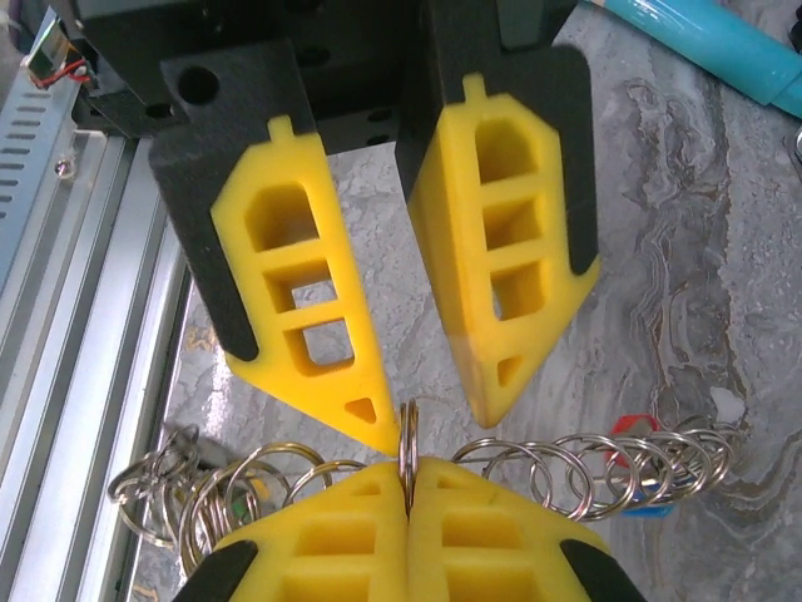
(1) If a waterline drawn on the image rose steadily from its bottom edge, which of the long teal tube or the metal strip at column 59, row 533 would it reach first? Answer in JSON.
Solution: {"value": "the metal strip"}
(2) To drag the long teal tube away from the centre of the photo, which way should it be pulled, right or left? Answer in JSON.
Solution: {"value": "right"}
(3) If a pointer landed on the metal strip when it was meant for the long teal tube, which direction would correct it, right or left? Answer in JSON.
Solution: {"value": "right"}
(4) If you pull the metal strip toward the centre of the photo, on which side of it are you, right or left? Answer in JSON.
Solution: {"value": "right"}
